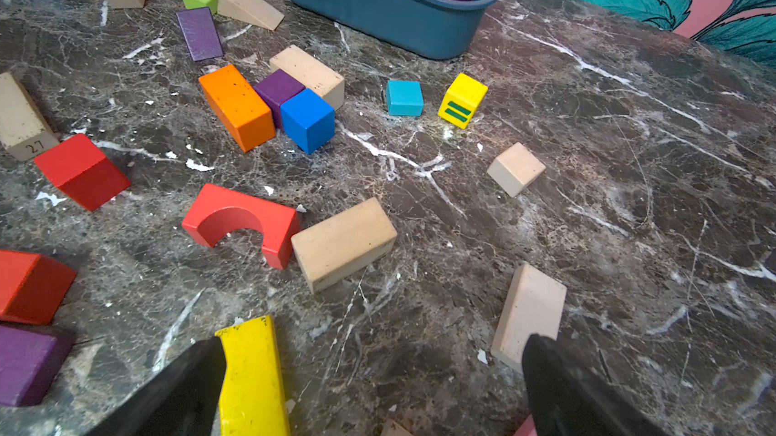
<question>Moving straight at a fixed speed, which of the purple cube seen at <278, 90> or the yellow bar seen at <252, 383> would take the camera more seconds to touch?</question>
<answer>the purple cube</answer>
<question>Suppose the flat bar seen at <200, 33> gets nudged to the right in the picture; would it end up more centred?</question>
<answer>yes</answer>
